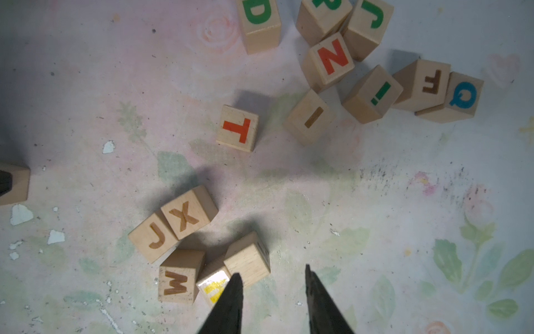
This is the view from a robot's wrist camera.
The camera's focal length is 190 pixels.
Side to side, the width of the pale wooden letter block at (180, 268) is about three centimetres.
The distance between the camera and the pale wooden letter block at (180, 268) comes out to sixteen centimetres.
